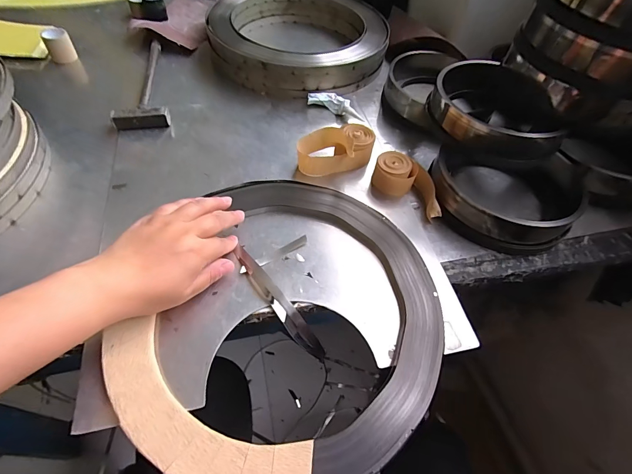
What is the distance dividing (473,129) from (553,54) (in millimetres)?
119

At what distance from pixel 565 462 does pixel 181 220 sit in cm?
100.8

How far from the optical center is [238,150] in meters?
0.476

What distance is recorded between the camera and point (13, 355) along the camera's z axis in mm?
222

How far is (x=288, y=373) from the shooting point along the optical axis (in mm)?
1031

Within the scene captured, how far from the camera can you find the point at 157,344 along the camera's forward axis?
324 mm

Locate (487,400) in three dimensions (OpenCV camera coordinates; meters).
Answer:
(0.503, 0.481, 1.008)

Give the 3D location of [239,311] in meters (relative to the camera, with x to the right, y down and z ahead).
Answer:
(-0.076, 0.074, 0.339)

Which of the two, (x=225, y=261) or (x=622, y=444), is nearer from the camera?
(x=225, y=261)

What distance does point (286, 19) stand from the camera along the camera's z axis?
0.722 meters

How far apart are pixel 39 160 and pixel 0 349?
28.9 centimetres

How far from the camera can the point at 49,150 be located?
43.5 centimetres

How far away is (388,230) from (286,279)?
0.438ft

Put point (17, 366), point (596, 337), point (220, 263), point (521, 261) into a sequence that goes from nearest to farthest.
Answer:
point (17, 366), point (220, 263), point (521, 261), point (596, 337)

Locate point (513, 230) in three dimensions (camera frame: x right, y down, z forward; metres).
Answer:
(0.240, -0.007, 0.417)

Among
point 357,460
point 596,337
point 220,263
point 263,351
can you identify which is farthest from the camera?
point 263,351

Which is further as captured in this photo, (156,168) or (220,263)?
(156,168)

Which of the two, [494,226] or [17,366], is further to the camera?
[494,226]

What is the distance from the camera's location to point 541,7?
40.3cm

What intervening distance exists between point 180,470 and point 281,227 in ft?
0.815

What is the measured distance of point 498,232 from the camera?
0.419 m

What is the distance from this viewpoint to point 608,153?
528mm

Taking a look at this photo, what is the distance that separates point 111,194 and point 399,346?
374 mm
